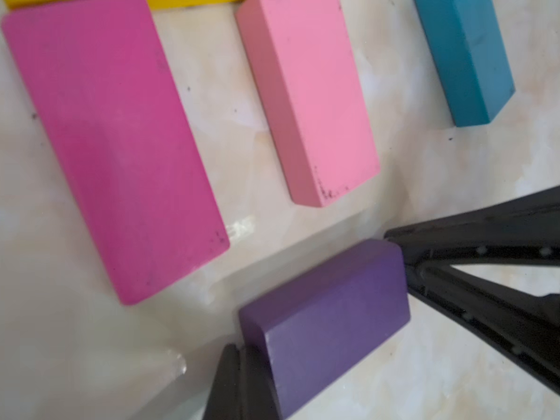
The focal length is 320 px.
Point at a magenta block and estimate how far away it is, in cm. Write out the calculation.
Pixel: (111, 143)
Edges: (59, 163), (185, 112)
Size in the image = √((185 − 59)² + (163 − 112)²) = 136 px
Physical size ≈ 2.7 cm
Depth = focal length × physical size / size in the image = 320 × 2.7 / 136 = 6.4 cm
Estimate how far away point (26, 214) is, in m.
0.071
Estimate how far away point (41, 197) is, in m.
0.072
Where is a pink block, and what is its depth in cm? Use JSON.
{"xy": [308, 89], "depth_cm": 8.9}
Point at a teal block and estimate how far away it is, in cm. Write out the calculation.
Pixel: (449, 12)
Edges: (421, 23), (492, 3)
Size in the image = √((492 − 421)² + (23 − 3)²) = 74 px
Physical size ≈ 3.1 cm
Depth = focal length × physical size / size in the image = 320 × 3.1 / 74 = 13.4 cm
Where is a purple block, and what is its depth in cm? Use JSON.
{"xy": [327, 328], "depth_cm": 9.0}
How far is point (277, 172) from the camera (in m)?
0.102
